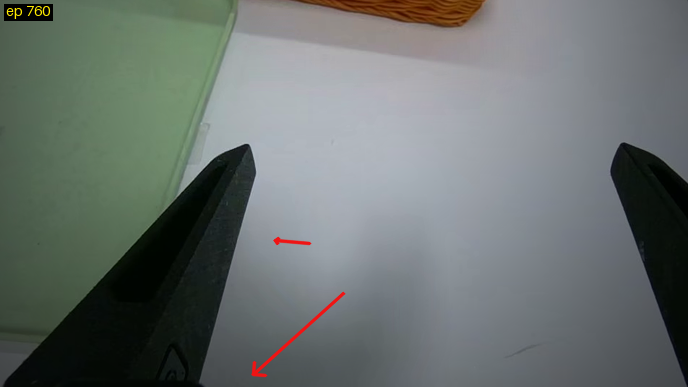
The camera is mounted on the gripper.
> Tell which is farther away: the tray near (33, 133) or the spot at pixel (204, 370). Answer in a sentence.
My answer is the tray near (33, 133).
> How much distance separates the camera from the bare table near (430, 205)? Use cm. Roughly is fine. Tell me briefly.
28 cm from the camera.
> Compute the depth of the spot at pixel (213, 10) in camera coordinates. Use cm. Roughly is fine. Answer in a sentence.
It's roughly 35 cm from the lens.
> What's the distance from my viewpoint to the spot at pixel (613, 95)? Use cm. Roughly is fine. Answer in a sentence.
Its depth is about 34 cm.
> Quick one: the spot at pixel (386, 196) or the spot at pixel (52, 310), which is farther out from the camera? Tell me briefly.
The spot at pixel (386, 196), by depth.
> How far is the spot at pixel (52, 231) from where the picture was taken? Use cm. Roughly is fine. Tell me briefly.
Approximately 26 cm.
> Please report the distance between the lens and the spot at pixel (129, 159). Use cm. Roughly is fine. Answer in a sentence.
The camera is 28 cm from the spot at pixel (129, 159).
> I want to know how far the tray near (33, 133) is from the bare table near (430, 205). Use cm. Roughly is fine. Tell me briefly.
Roughly 23 cm in a straight line.
